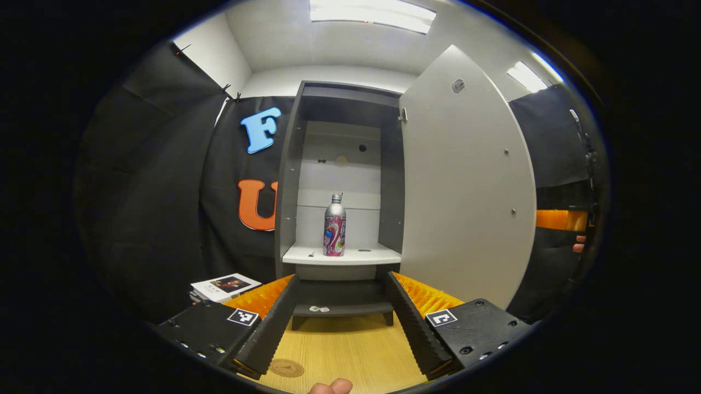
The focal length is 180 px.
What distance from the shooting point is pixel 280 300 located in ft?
0.316

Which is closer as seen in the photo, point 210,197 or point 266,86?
point 210,197

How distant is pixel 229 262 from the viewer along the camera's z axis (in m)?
0.743

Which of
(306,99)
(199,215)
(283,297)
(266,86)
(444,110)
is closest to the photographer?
(283,297)

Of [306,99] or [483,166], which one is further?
[306,99]

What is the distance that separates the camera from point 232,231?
760 mm

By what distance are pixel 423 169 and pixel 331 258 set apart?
0.345 m

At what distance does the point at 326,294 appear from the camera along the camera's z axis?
0.524 metres

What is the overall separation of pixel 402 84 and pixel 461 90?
70.29 inches

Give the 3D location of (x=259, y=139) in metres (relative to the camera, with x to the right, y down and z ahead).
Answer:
(-0.527, -0.387, 0.886)

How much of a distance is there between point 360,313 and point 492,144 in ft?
1.819

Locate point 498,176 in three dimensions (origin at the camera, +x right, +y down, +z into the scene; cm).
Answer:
(21.4, -3.4, 18.0)

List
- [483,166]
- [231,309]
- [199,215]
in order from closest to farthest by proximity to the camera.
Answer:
[231,309] < [483,166] < [199,215]

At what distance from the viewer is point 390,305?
43.8cm

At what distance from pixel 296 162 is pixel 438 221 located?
480 millimetres

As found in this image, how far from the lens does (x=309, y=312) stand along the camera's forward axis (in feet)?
1.282

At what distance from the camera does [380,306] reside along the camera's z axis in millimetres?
436

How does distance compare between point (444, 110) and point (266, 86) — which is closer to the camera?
point (444, 110)

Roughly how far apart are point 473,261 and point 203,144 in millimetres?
1252

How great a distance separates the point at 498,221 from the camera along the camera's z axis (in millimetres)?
178

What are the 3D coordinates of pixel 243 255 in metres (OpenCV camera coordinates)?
(-0.554, 0.348, 0.756)

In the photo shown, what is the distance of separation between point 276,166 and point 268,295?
2.871 feet

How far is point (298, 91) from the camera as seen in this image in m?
0.448
